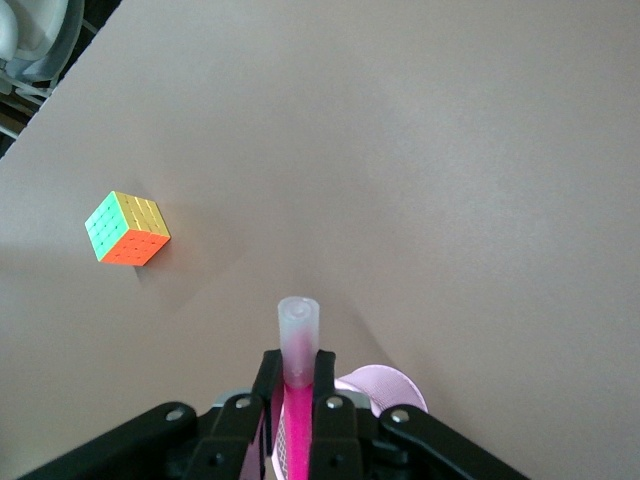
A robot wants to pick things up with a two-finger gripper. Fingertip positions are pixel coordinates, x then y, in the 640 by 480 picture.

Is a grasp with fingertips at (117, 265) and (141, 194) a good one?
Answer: Yes

